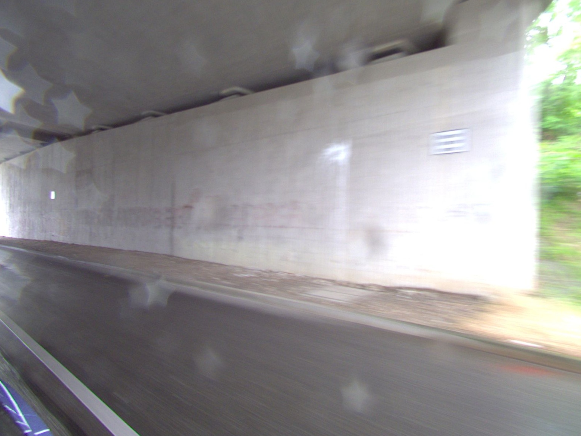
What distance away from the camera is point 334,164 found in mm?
8686

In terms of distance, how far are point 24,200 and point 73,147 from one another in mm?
10864

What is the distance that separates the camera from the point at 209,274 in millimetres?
9756

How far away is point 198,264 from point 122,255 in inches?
183

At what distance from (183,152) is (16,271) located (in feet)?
20.1

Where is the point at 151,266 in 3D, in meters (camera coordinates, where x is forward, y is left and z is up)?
(11.44, 4.21, -1.44)

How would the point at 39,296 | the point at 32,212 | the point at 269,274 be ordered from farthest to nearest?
the point at 32,212 > the point at 269,274 > the point at 39,296

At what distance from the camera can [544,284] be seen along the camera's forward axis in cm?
600

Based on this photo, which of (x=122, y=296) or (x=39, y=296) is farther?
(x=122, y=296)

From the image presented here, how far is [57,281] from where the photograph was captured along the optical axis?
31.4 ft

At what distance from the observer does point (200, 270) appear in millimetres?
10415

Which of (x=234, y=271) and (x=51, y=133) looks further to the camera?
(x=51, y=133)

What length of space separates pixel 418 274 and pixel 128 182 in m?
13.5

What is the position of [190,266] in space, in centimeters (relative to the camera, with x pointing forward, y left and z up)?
(1156, 306, -145)

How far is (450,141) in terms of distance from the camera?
268 inches

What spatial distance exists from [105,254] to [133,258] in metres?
3.03

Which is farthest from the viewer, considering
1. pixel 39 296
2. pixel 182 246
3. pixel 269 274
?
pixel 182 246

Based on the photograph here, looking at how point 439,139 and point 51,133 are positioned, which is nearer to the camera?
point 439,139

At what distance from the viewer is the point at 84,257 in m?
14.8

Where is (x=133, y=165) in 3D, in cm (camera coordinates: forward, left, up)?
(1598, 662, 217)

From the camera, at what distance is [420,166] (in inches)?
283

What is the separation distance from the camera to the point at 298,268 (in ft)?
30.7

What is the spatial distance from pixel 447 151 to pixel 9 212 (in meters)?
36.1
